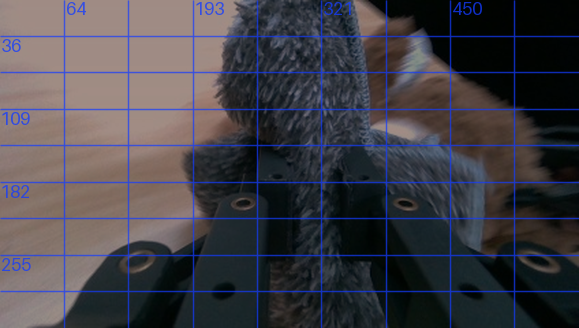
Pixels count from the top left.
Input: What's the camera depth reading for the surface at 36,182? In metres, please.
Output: The surface at 36,182 has a depth from the camera of 0.191 m.
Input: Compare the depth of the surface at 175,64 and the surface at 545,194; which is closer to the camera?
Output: Measured from the camera, the closer of the surface at 175,64 and the surface at 545,194 is the surface at 545,194.
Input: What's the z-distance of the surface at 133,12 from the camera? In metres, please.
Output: The camera sees the surface at 133,12 at a depth of 0.338 m.
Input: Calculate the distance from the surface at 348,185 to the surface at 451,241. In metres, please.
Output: From the surface at 348,185 to the surface at 451,241 it is 0.030 m.
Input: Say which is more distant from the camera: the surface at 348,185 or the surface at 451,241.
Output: Comparing the surface at 451,241 and the surface at 348,185, the more distant object is the surface at 348,185.
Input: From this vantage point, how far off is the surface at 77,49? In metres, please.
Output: Looking through the camera, the surface at 77,49 is about 0.275 m away.
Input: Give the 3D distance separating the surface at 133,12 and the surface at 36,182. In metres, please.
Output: Taking depth into account, the surface at 133,12 and the surface at 36,182 are 0.237 m apart.
